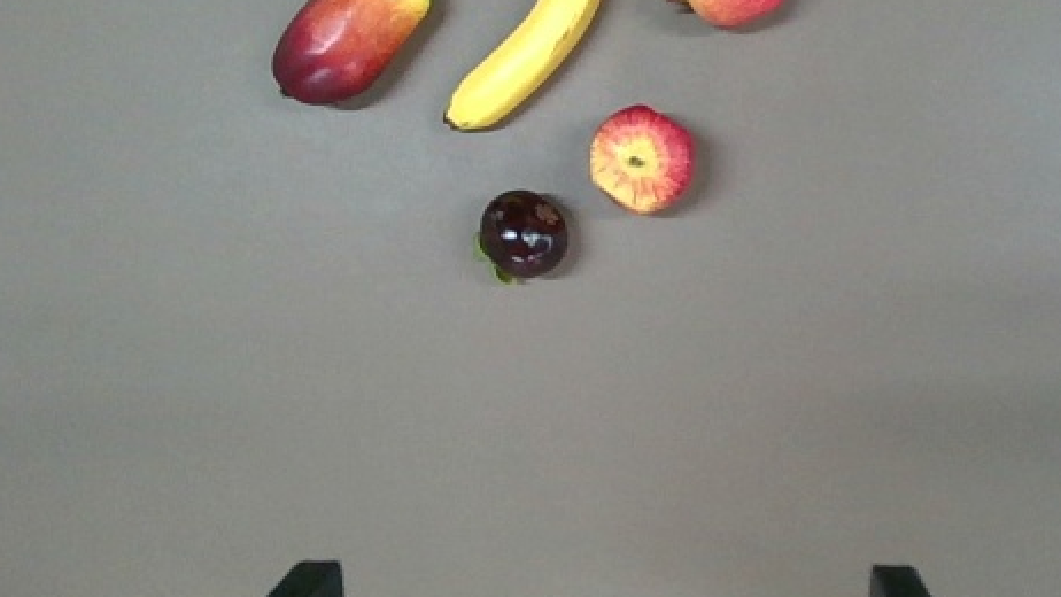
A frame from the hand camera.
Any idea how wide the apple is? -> Roughly 7 cm.
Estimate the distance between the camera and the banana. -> That's 63 cm.
